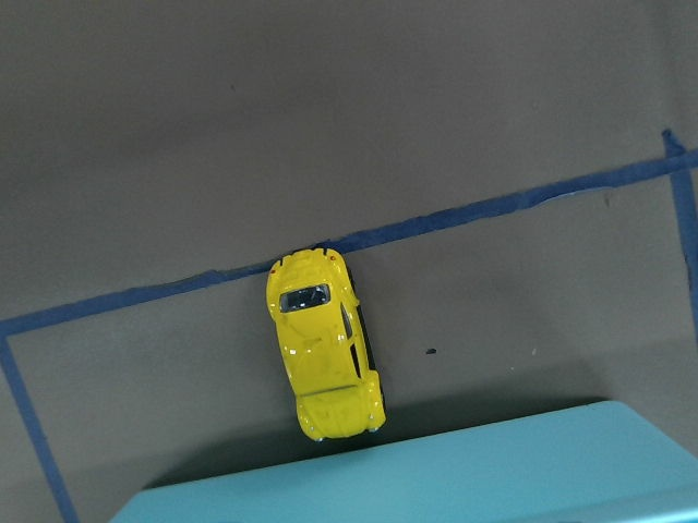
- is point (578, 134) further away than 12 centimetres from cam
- yes
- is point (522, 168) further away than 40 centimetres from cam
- no
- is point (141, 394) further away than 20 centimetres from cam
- yes
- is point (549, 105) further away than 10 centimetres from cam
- yes
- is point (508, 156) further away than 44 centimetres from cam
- no
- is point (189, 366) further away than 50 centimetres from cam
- no
